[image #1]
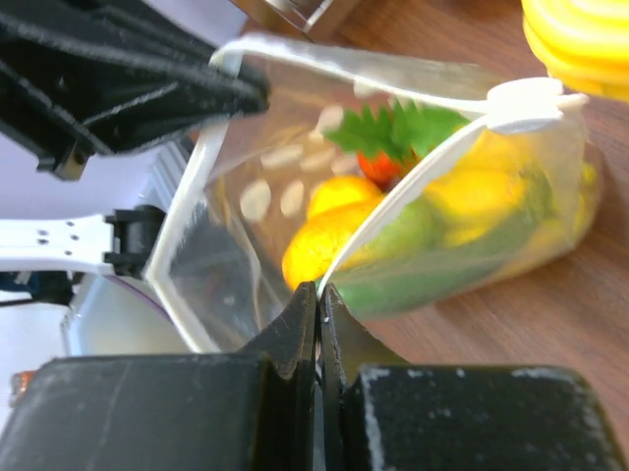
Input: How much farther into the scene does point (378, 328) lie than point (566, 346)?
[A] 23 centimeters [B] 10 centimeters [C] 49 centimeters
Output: B
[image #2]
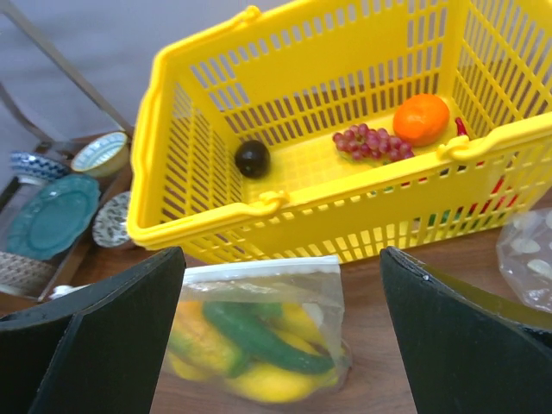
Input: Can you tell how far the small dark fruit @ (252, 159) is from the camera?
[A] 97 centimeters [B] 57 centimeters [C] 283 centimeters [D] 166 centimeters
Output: B
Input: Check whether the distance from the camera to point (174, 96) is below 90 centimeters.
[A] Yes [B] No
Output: A
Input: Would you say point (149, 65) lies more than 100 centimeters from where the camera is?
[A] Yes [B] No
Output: B
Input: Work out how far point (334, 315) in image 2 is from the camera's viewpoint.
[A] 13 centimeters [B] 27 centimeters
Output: B
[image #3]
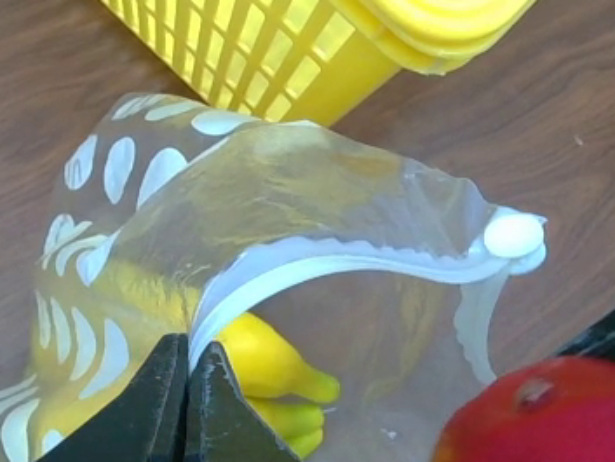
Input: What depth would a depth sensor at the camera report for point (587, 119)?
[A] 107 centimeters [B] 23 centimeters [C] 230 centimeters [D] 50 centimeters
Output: D
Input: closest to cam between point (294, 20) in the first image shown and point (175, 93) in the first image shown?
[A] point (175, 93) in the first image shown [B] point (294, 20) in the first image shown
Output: A
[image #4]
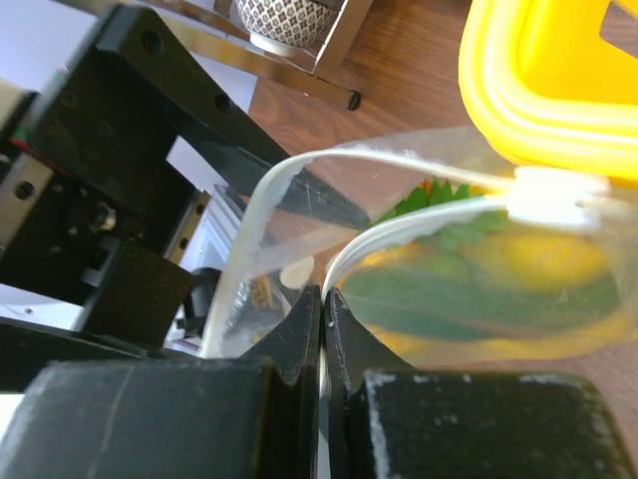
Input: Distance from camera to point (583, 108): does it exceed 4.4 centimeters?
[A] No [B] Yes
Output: B
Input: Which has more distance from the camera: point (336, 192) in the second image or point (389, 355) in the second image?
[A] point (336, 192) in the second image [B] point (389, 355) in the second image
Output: B
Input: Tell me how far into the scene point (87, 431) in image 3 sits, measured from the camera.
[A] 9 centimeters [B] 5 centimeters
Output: A
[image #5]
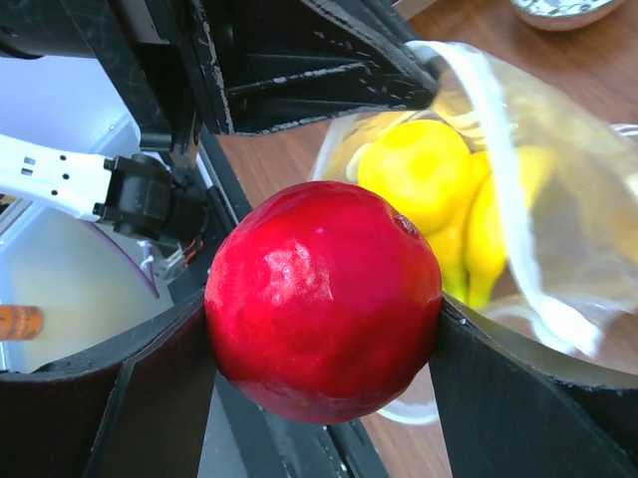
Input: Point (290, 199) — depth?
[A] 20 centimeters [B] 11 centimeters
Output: B
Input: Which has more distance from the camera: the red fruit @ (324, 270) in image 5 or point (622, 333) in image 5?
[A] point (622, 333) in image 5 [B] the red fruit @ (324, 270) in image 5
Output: A
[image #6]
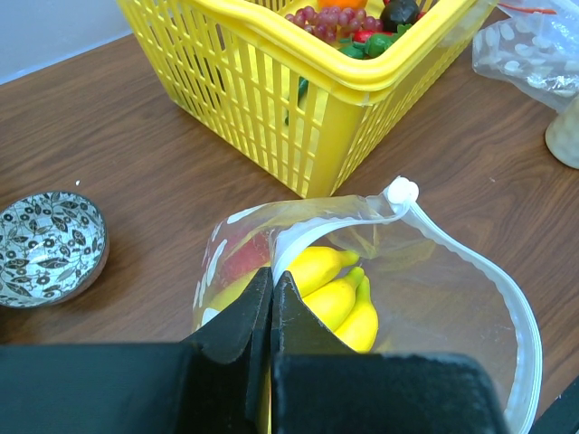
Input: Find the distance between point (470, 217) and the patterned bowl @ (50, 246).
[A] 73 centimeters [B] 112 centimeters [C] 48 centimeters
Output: C
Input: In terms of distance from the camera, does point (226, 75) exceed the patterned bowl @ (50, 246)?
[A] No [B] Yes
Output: A
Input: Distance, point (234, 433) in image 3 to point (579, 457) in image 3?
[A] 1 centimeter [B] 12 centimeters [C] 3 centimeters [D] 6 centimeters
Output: D
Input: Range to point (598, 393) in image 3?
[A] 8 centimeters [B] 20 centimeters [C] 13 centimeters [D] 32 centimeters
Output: C
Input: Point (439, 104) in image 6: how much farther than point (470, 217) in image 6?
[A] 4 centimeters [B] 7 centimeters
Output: B
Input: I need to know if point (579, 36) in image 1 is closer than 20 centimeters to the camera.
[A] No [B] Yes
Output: B
